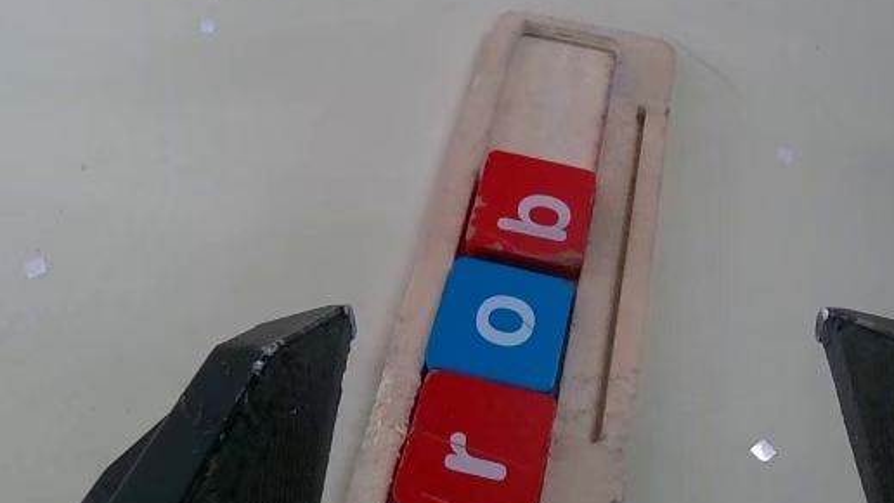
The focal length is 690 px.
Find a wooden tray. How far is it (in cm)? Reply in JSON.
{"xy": [565, 92], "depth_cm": 20.8}
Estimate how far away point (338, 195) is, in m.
0.188
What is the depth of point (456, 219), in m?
0.183
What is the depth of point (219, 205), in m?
0.183
